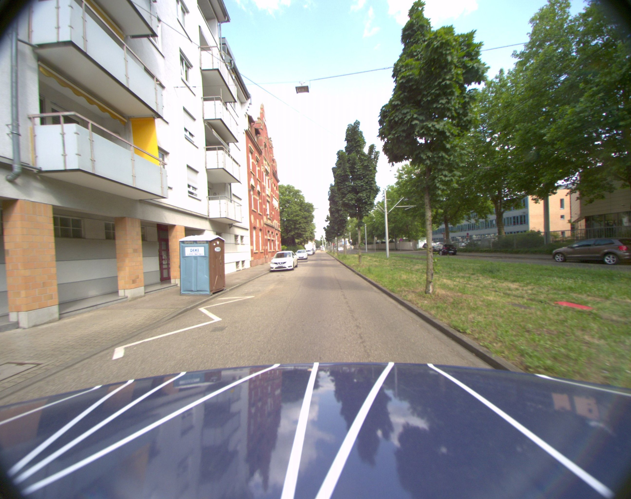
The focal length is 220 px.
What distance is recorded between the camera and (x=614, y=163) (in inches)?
474

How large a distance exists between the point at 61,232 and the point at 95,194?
1848 millimetres

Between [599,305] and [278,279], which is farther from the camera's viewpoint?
[278,279]

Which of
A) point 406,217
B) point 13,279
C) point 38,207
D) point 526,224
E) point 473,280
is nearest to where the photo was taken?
point 13,279

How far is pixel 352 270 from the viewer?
15.1m

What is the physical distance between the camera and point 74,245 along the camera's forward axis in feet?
23.0

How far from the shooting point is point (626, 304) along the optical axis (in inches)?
197

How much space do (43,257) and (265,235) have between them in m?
20.4

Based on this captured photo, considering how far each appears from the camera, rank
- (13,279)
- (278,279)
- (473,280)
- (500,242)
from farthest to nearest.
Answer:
1. (500,242)
2. (278,279)
3. (473,280)
4. (13,279)

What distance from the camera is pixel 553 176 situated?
14218 mm

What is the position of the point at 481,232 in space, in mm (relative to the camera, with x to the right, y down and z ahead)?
(42302, -5006, 56736)

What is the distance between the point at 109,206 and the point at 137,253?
69.0 inches

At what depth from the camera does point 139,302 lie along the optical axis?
7767mm

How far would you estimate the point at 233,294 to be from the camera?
9.14 meters

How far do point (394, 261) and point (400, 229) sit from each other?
128 feet

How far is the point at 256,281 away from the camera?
42.4ft

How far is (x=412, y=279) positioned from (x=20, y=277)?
38.7 ft

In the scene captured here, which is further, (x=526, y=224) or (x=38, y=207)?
(x=526, y=224)

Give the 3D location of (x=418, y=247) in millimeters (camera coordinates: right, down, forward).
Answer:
(22015, -942, 47738)

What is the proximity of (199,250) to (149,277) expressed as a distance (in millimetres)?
4103

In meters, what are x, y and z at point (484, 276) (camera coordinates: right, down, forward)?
(7.27, 1.05, 9.60)

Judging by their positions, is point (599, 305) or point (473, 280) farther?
point (473, 280)

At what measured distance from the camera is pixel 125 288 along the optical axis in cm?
734
